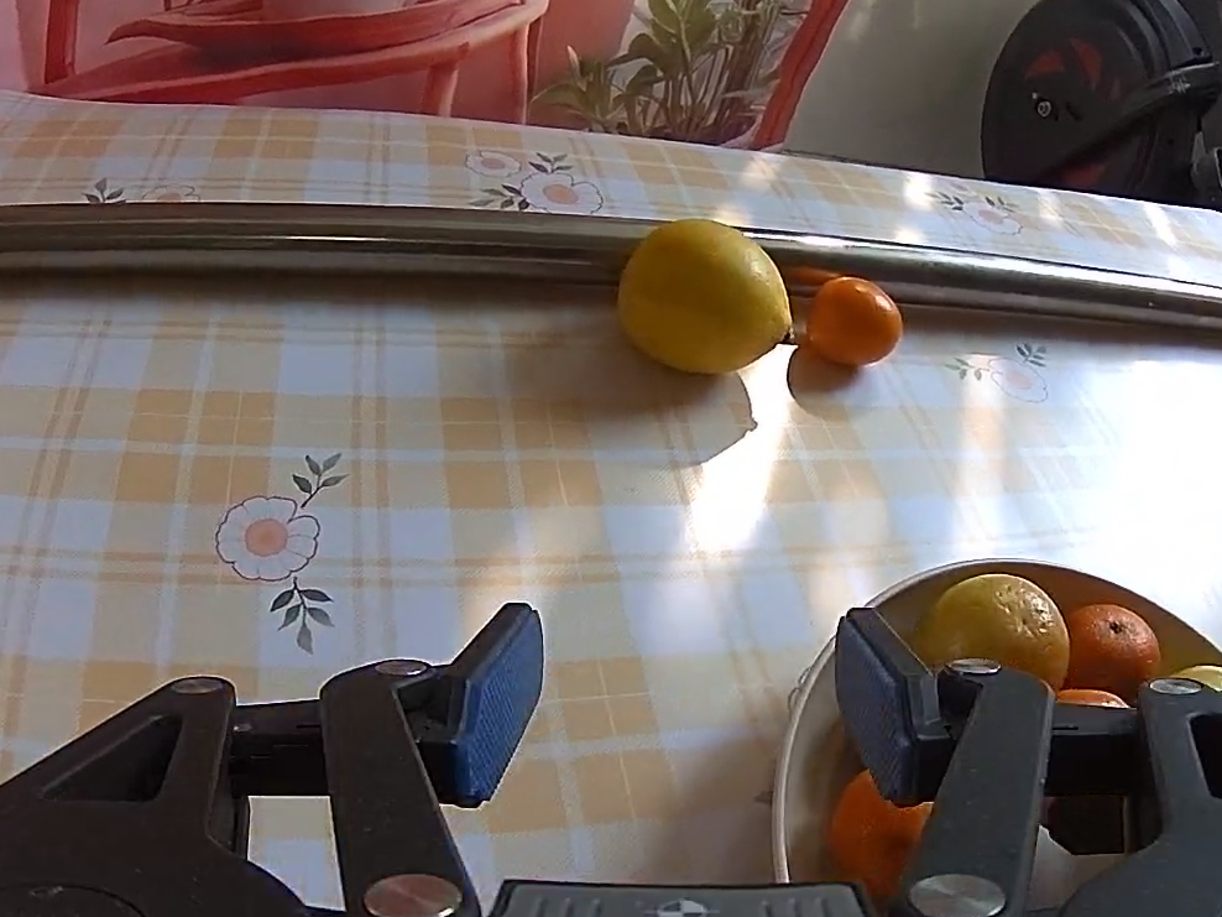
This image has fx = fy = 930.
Operator: Moving sideways, through which edge could the bowl located at 814,761 leave the frame after the shorter trip: right or left?
Robot: right
Operator: Panning which way, left or right, would bring the bowl located at 814,761 through the centre of the view before it exits?
Robot: right
